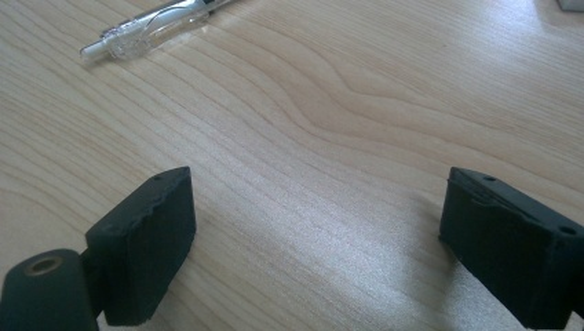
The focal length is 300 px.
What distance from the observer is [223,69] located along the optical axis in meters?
0.136

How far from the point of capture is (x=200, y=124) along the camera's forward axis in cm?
12.2

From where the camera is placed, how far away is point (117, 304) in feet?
0.197

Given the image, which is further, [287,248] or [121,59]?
[121,59]

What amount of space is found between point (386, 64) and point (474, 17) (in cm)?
6.1

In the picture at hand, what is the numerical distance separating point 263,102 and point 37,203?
9.1 centimetres

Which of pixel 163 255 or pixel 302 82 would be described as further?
pixel 302 82

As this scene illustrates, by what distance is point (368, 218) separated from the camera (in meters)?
0.103

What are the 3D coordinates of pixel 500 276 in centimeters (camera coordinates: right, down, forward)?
(4.8, 2.5, 6.8)

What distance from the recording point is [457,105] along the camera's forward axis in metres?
0.126

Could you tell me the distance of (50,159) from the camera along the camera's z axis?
0.377 ft

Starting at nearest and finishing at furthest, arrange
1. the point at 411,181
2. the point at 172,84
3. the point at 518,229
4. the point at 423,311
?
1. the point at 518,229
2. the point at 423,311
3. the point at 411,181
4. the point at 172,84

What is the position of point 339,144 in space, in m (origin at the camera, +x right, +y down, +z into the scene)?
(0.019, -0.008, 0.117)

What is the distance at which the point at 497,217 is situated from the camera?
0.067 m

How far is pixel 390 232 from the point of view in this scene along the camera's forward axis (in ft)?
0.331

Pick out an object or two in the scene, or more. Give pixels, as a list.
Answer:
- clear pen (152, 28)

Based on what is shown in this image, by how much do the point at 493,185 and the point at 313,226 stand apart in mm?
54

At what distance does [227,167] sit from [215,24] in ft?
0.272
